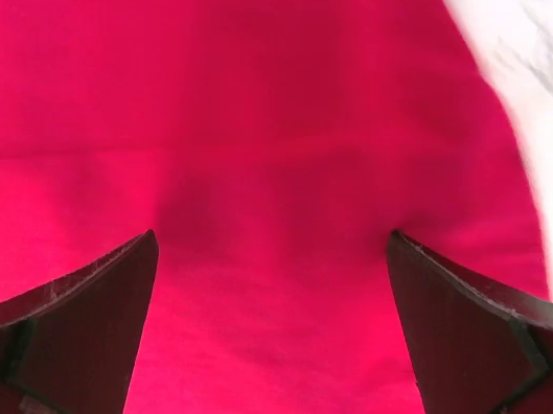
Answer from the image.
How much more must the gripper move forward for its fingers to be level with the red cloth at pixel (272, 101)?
Approximately 0.030 m
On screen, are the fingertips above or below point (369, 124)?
Below
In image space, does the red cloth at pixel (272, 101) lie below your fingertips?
No
